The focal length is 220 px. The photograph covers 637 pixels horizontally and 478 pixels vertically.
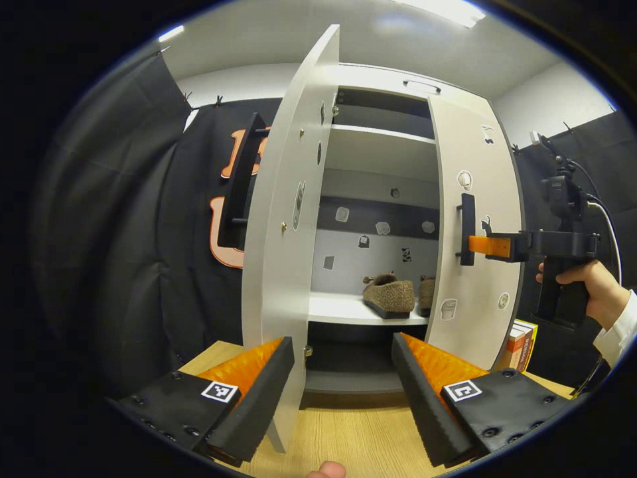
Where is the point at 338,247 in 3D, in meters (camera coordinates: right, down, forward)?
(0.062, 0.033, 0.678)

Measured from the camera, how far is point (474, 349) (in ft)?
1.123

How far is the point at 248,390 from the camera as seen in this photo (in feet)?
0.241

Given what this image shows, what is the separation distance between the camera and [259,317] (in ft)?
0.423

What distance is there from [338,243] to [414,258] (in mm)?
266

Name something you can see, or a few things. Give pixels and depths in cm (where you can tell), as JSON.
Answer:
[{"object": "wooden table", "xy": [350, 438]}, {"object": "shoe cabinet", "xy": [383, 106], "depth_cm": 48.8}]

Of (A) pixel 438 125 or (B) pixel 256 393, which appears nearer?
(B) pixel 256 393

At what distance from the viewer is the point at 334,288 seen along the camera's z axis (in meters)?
0.672

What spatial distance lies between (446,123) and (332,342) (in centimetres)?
83.9

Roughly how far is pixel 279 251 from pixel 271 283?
0.101 ft

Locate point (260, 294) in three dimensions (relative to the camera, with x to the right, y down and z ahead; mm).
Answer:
(-38, 40, 130)

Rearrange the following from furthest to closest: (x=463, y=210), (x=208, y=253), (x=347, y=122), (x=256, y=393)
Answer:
(x=208, y=253), (x=347, y=122), (x=463, y=210), (x=256, y=393)

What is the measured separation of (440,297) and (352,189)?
0.477 metres

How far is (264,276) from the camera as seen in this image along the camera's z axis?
5.29 inches

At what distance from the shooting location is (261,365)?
102 mm

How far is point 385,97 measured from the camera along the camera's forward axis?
44.4 centimetres

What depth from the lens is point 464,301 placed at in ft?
1.145

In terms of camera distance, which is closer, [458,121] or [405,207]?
[458,121]
